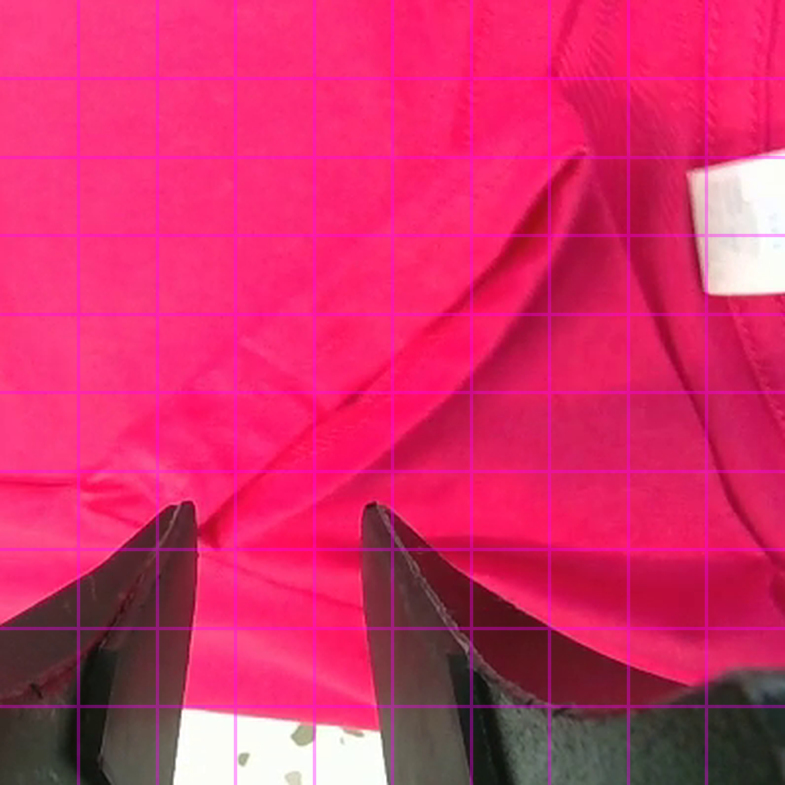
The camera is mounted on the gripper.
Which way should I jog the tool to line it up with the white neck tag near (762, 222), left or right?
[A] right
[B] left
A
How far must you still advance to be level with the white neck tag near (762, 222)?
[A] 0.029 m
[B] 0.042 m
B
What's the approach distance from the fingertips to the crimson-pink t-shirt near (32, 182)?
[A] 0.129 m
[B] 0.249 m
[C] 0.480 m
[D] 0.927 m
A
